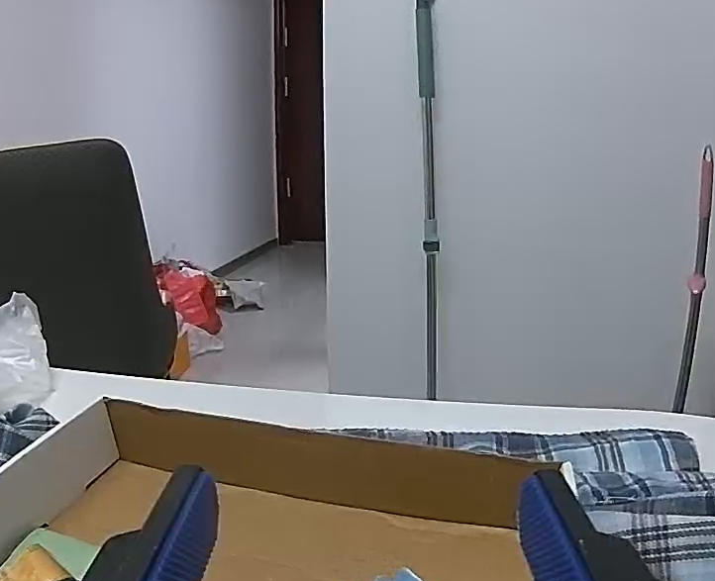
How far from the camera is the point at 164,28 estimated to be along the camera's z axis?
8.912 ft

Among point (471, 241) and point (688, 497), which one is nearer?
point (688, 497)

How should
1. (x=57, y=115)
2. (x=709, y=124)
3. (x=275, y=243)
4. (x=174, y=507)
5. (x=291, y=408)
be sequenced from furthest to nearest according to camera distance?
1. (x=275, y=243)
2. (x=57, y=115)
3. (x=709, y=124)
4. (x=291, y=408)
5. (x=174, y=507)

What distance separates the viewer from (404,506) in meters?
0.269

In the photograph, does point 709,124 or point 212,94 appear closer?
point 709,124

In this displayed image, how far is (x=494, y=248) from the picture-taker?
50.85 inches

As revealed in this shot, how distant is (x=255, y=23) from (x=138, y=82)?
1375mm

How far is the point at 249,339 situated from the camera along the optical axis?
258.8cm

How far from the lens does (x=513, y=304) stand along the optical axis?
4.301ft

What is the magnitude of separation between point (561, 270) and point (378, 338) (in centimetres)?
44.9

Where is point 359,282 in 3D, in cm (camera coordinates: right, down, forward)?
(0.6, -1.8, 139.8)

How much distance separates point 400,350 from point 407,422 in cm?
104.2

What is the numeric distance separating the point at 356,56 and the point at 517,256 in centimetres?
56.0

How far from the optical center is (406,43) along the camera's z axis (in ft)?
4.042

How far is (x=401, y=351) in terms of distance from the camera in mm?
1414

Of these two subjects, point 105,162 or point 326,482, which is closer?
point 326,482

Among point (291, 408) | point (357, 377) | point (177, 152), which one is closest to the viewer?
point (291, 408)

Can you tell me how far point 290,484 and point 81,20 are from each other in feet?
8.062

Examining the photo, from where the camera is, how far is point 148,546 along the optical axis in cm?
8.5

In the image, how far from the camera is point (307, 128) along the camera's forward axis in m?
4.009

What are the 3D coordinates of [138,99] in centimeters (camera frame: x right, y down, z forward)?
(-100.8, -88.9, 258.7)

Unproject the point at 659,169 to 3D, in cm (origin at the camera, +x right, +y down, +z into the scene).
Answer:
(63.0, -26.0, 115.1)

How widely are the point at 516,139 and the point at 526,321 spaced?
0.399 m
